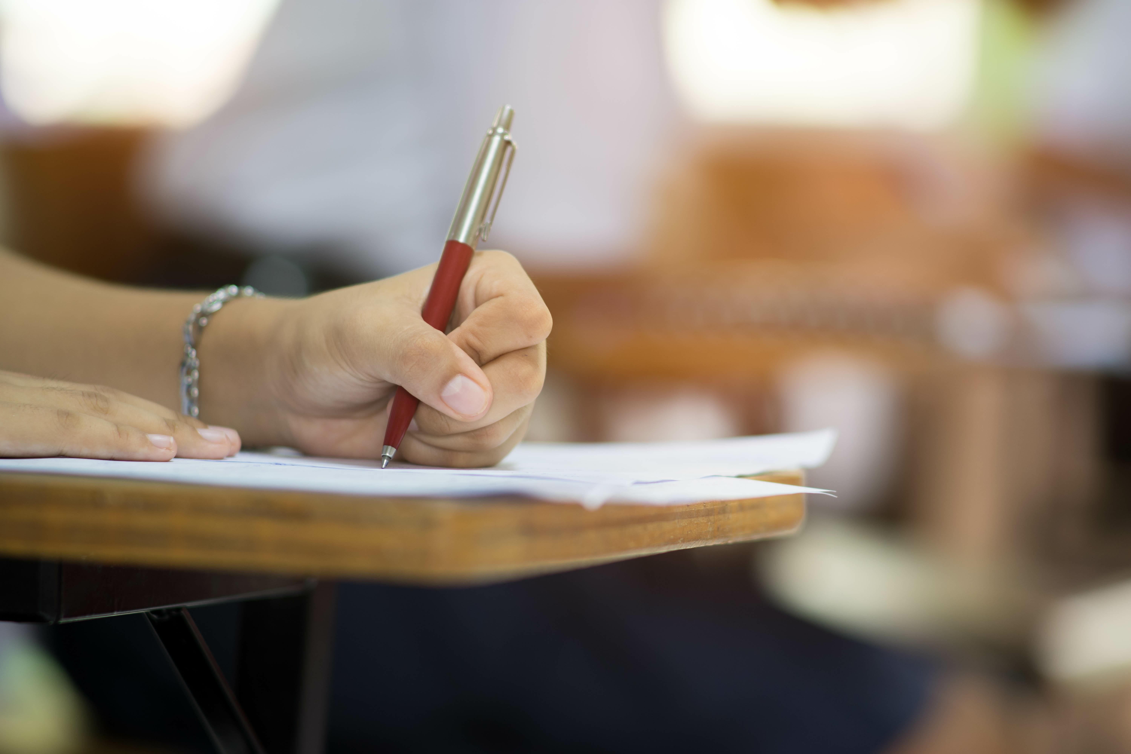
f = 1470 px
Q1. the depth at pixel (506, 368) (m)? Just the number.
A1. 0.465

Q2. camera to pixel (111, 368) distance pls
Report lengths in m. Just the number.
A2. 0.537

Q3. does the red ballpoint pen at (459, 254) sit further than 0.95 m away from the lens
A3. nope

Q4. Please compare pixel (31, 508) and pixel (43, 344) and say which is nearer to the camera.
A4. pixel (31, 508)

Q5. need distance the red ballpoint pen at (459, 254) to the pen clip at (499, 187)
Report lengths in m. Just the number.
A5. 0.040

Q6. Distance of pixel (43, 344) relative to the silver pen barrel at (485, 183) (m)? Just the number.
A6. 0.178

